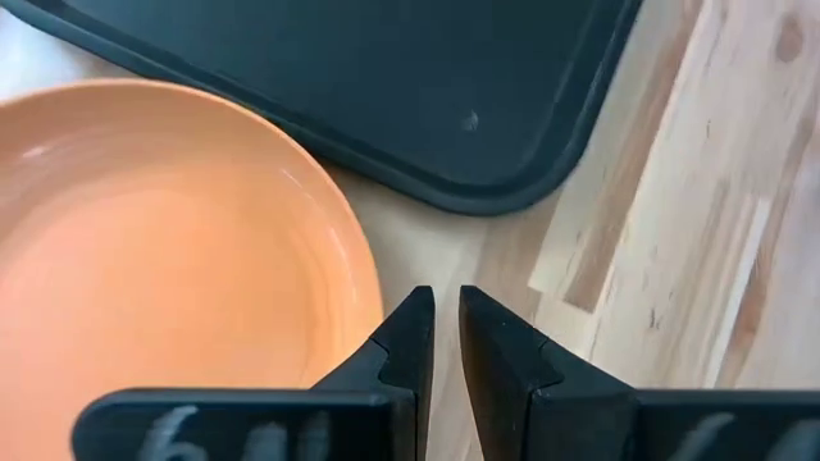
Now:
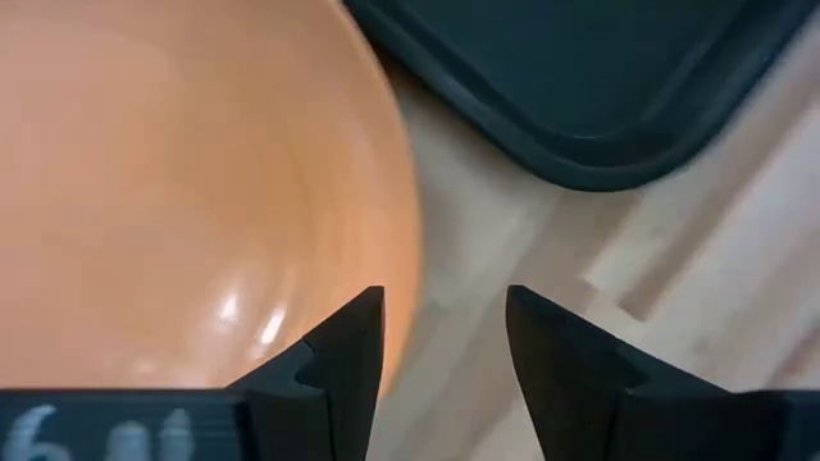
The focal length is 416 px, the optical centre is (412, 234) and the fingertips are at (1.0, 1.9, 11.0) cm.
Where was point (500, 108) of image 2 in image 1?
[419, 175]
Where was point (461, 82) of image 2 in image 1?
[384, 165]
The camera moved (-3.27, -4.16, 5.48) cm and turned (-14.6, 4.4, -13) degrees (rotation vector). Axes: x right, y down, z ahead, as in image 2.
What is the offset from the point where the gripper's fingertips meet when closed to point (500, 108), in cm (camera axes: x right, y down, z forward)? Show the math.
In image 1: (419, 175)
Lens distortion: small
Corrected for the turn = (419, 175) rotated by (14.6, -4.4, 13) degrees = (413, 61)
Parallax in x = 413 - 500 = -87 px
Pixels from centre = 413 - 412 = 1 px
Depth = (focal length * move right - pixels from centre * move ahead) / parallax = (416 * (-3.27) - 1 * 5.48) / (-87) = (-1360.32 - 5.48) / (-87) = -1365.8 / (-87) = 15.7 cm
Right of the camera = (x - centre x) * depth / focal length = (500 - 412) * 15.7 / 416 = 3.3 cm
Down from the camera = (y - centre y) * depth / focal length = (108 - 234) * 15.7 / 416 = -4.8 cm
Offset = (right, down, depth) - fingertips = (3.3, -4.8, 15.7) - (1.0, 1.9, 11.0) = (2.3, -6.7, 4.7) cm
Between the fingers? no
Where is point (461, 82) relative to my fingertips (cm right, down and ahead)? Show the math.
In image 1: (384, 165)
Lens distortion: small
Corrected for the turn = (384, 165) rotated by (14.6, -4.4, 13) degrees = (379, 40)
Parallax in x = 379 - 461 = -82 px
Pixels from centre = 379 - 412 = -33 px
Depth = (focal length * move right - pixels from centre * move ahead) / parallax = (416 * (-3.27) - (-33) * 5.48) / (-82) = (-1360.32 - (-180.84)) / (-82) = -1179.48 / (-82) = 14.4 cm
Right of the camera = (x - centre x) * depth / focal length = (461 - 412) * 14.4 / 416 = 1.7 cm
Down from the camera = (y - centre y) * depth / focal length = (82 - 234) * 14.4 / 416 = -5.3 cm
Offset = (right, down, depth) - fingertips = (1.7, -5.3, 14.4) - (1.0, 1.9, 11.0) = (0.7, -7.2, 3.4) cm
Between the fingers? no
